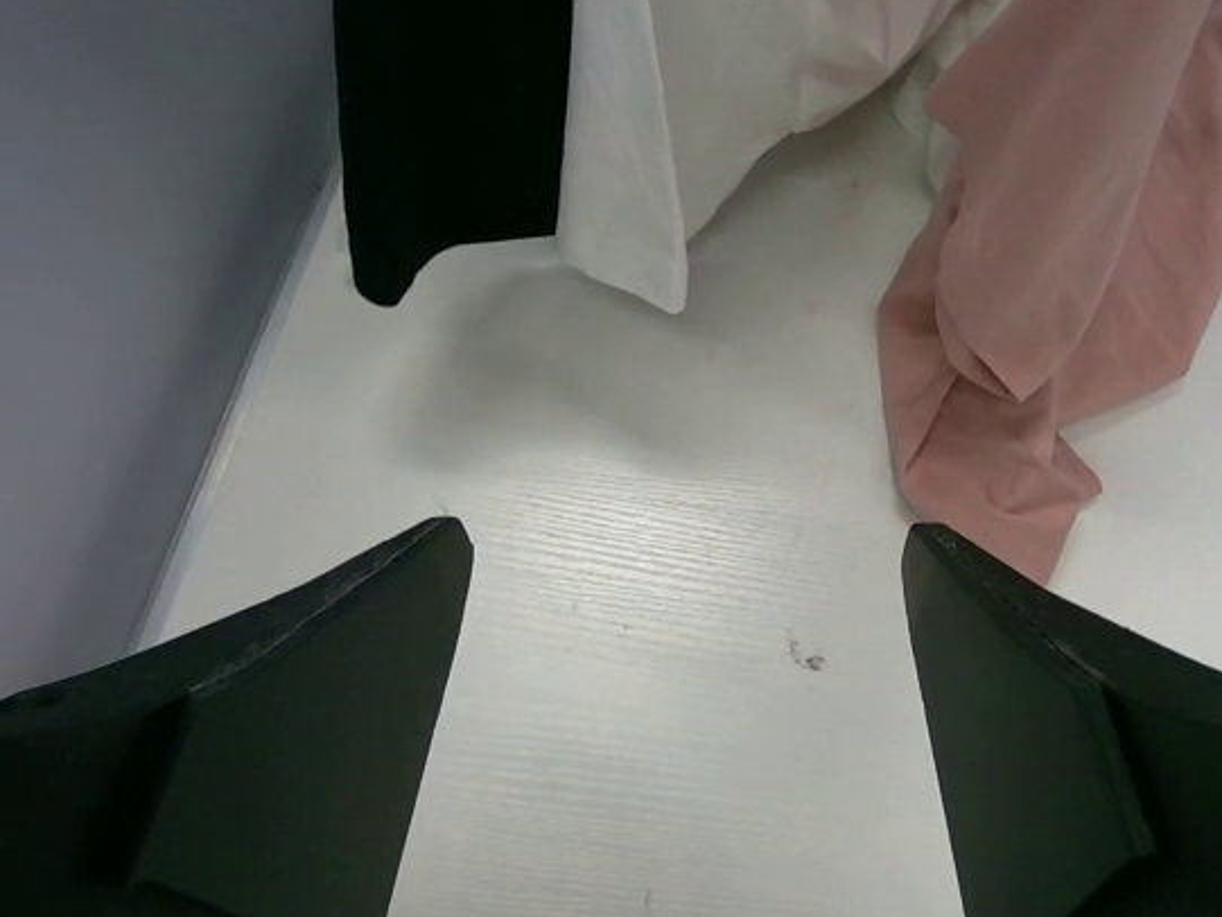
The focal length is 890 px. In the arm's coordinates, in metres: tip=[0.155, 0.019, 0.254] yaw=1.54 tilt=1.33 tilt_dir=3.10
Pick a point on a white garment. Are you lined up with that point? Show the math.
White garment: at (746, 5)
Where the gripper would land, going straight down: (670, 732)
Offset right in the picture: about 0.020 m
Offset up in the picture: about 0.229 m
Picture right, in the arm's axes = (cos(yaw), sin(yaw)) = (cos(1.54), sin(1.54)) = (0.031, 1.000)
Picture up, in the arm's axes = (-sin(yaw), cos(yaw)) = (-1.000, 0.031)
Move = offset right * picture right + offset up * picture up = 0.020 * (0.031, 1.000) + 0.229 * (-1.000, 0.031) = (-0.228, 0.027) m
New position = tip + move = (0.155, 0.019) + (-0.228, 0.027) = (-0.073, 0.046) m
Distance to move = sqrt((-0.228)^2 + 0.027^2) = 0.230 m
Lined up (within 0.02 m)? 0.230 >= 0.02, so no
